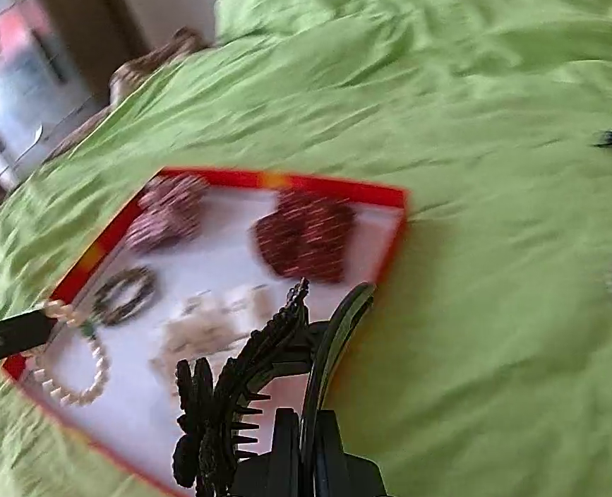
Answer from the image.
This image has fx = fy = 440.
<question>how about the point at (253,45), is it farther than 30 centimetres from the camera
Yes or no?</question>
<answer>Yes.</answer>
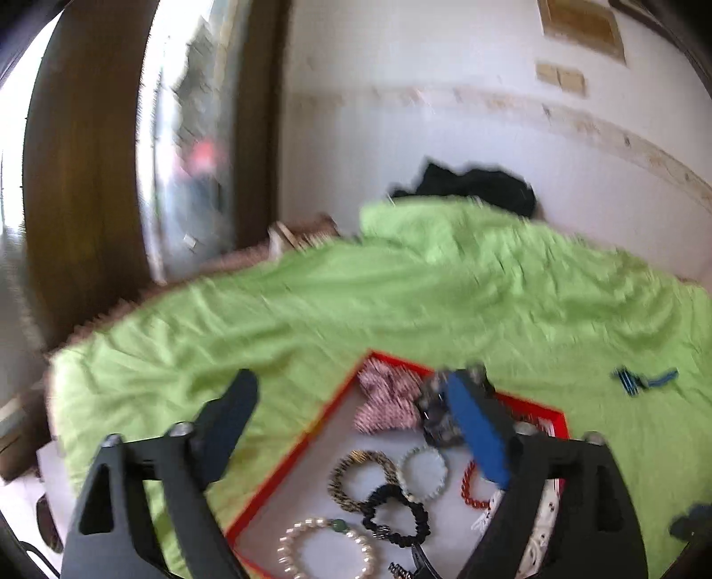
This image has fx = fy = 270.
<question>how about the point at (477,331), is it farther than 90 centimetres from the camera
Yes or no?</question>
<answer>No.</answer>
